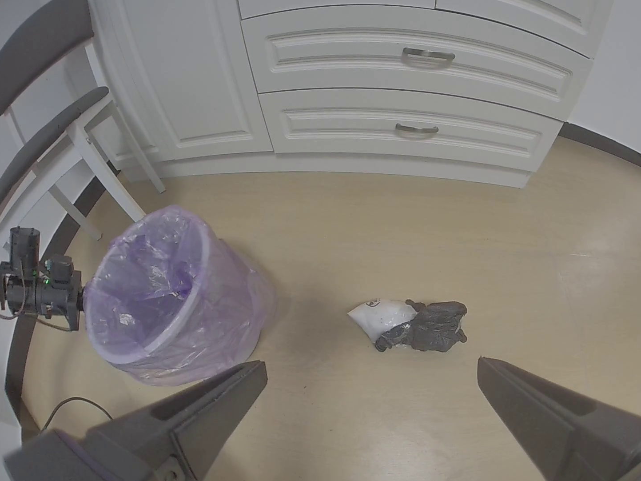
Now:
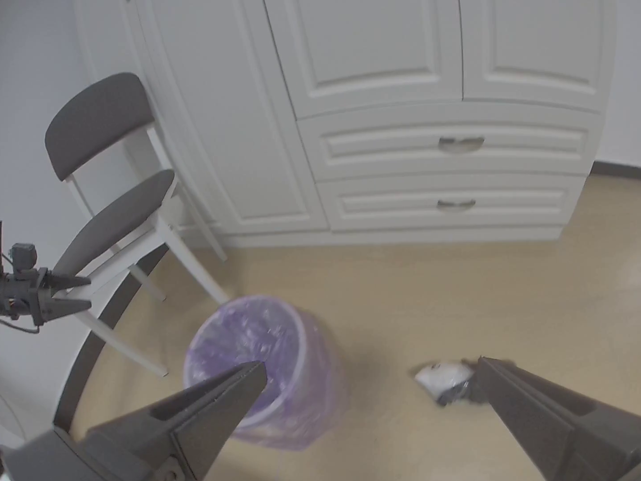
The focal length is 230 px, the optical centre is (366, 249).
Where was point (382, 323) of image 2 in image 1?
[321, 255]
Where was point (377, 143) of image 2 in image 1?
[331, 49]
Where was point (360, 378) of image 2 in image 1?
[291, 315]
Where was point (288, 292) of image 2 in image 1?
[223, 220]
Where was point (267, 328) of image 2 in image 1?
[173, 247]
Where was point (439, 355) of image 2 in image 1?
[381, 294]
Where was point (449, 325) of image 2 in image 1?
[396, 261]
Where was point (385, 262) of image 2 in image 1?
[332, 191]
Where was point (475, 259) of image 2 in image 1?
[432, 196]
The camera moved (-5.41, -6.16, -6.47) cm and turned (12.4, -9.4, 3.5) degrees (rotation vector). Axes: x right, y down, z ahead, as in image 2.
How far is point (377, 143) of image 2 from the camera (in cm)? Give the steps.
Match in image 1: (331, 49)
Lens distortion: too large to triangulate
Depth ~ 54.2 cm
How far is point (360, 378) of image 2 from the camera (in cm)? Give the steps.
Match in image 1: (291, 315)
Lens distortion: too large to triangulate
Depth ~ 48.6 cm
